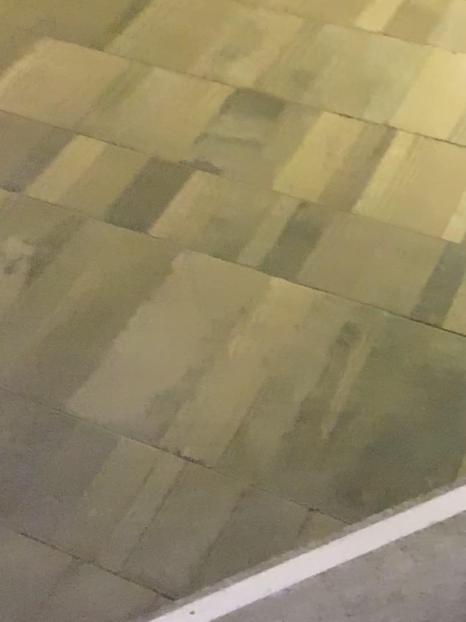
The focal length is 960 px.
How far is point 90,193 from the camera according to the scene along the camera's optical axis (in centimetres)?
278

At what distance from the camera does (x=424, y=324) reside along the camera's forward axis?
2.39 meters

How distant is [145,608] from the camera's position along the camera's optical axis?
6.32ft

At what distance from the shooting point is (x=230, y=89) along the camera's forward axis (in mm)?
3064

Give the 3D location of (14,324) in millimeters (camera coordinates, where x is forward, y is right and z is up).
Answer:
(2470, -554, -34)

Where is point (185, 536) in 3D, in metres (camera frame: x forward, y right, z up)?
(2.04, -0.10, -0.48)

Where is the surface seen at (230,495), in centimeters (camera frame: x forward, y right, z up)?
(209, 0, -40)

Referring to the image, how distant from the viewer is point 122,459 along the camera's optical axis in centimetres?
218

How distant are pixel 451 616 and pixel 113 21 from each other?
242 centimetres

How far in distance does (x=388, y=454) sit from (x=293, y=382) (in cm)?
30

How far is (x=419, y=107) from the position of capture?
9.65 ft

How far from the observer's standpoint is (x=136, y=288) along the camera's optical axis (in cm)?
253

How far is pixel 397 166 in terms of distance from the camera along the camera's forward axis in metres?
2.77

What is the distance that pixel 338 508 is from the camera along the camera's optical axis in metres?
2.05
